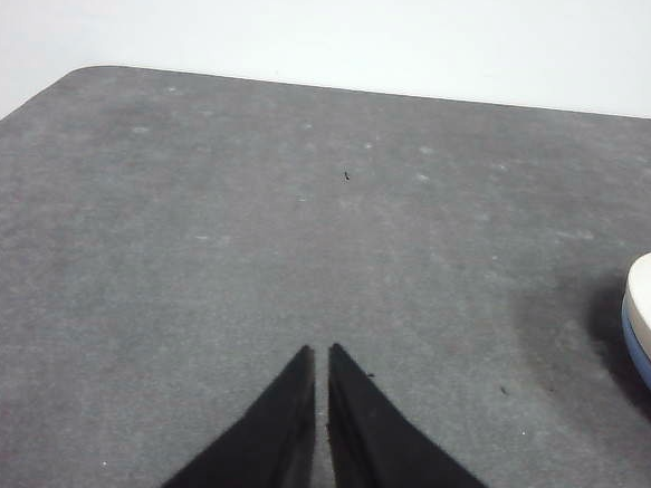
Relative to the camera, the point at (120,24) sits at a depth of 65.5 cm.
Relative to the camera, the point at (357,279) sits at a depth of 35.1 cm.
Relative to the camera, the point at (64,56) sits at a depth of 67.2 cm.
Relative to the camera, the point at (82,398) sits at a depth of 24.8 cm.
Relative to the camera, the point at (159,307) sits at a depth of 30.6 cm.
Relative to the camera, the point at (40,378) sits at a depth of 25.6 cm.
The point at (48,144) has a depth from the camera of 47.2 cm.
